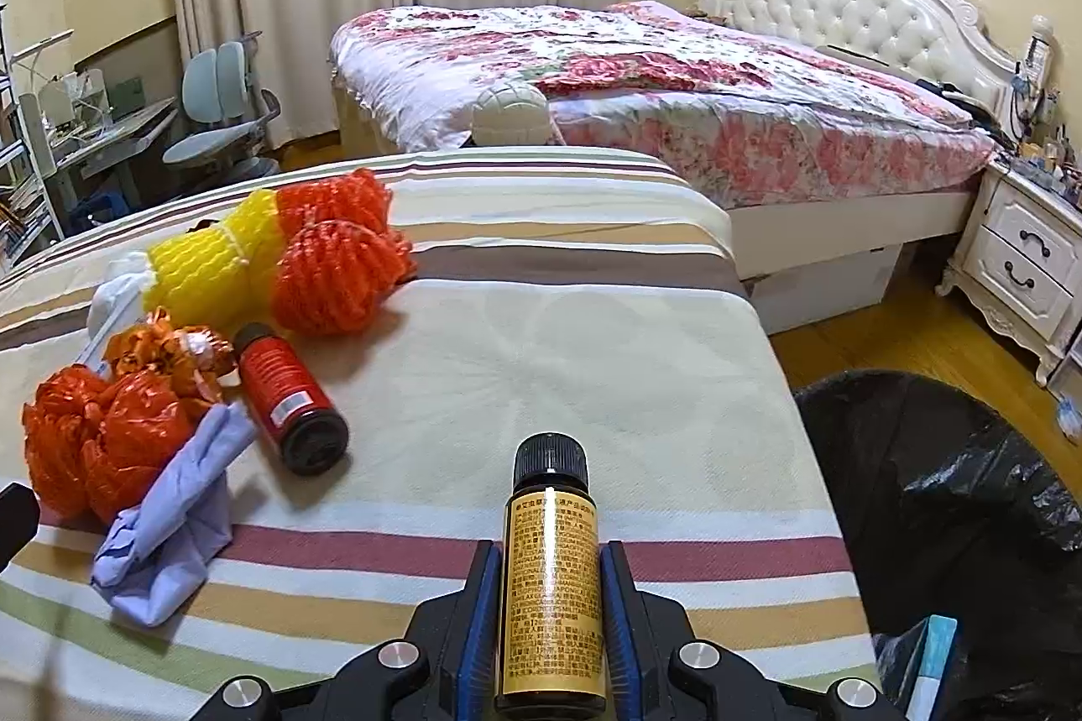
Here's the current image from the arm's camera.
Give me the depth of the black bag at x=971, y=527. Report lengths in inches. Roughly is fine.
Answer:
It's roughly 11 inches from the lens.
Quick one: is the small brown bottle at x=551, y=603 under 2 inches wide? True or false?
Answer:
true
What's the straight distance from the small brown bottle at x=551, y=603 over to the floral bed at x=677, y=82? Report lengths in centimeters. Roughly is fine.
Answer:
Estimated: 77 centimeters.
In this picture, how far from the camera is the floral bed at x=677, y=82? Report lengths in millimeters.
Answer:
It's roughly 618 millimeters from the lens.
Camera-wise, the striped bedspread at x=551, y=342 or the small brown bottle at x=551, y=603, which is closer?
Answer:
The small brown bottle, by the look of it.
